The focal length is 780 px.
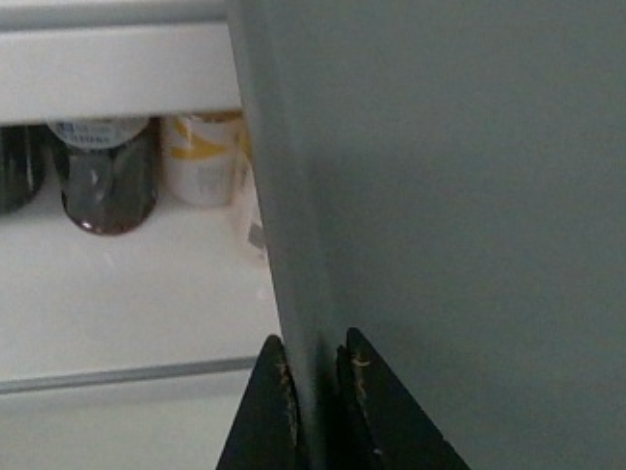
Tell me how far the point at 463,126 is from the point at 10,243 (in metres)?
0.438

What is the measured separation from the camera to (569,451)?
0.105m

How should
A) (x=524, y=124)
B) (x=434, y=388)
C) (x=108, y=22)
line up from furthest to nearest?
(x=108, y=22), (x=524, y=124), (x=434, y=388)

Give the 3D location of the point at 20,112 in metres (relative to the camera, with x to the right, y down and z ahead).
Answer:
(-0.087, -0.036, 0.221)

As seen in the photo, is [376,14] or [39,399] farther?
[39,399]

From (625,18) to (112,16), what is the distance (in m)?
0.136

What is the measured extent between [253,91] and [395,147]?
2.5 centimetres

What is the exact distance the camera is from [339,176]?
0.389 ft

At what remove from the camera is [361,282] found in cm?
11.2

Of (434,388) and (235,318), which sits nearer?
(434,388)

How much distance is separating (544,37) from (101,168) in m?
0.354

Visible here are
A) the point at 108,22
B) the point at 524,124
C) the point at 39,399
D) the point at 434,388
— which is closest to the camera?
the point at 434,388

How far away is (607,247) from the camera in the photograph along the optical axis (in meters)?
0.118

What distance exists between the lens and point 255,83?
0.371 feet

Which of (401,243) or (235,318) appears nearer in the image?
(401,243)

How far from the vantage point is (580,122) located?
12.8cm

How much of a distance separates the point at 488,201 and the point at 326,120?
2.8 centimetres

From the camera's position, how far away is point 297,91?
12.4cm

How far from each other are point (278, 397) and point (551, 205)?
58mm

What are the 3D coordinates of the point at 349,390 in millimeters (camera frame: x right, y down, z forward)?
(4, 17, 87)

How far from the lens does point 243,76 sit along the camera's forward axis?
112mm

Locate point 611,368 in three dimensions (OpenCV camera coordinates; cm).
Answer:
(4.0, 1.8, 11.0)

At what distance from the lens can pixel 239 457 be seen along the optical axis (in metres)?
0.077
